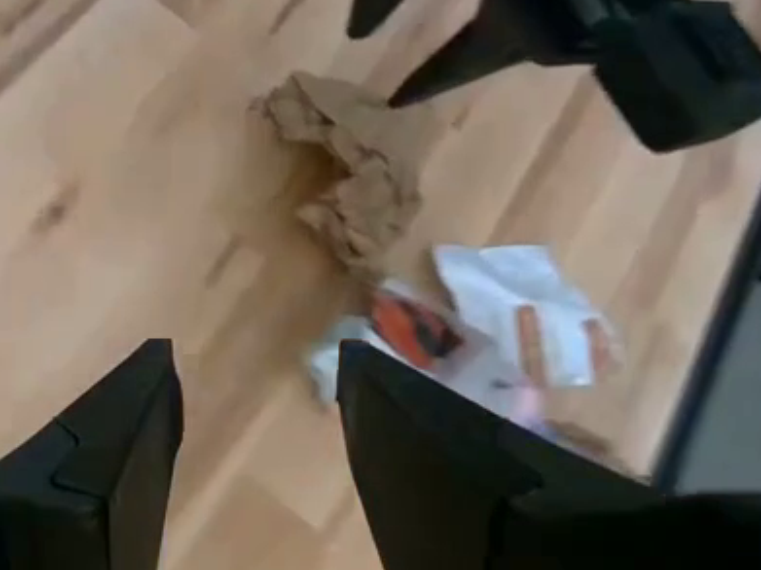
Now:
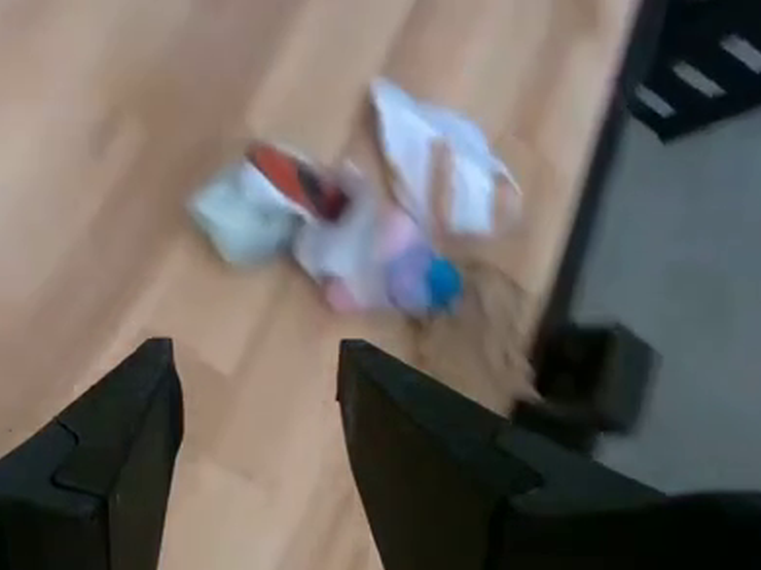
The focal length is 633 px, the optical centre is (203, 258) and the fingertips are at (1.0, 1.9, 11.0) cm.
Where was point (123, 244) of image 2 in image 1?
[232, 376]
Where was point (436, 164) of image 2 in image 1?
[527, 336]
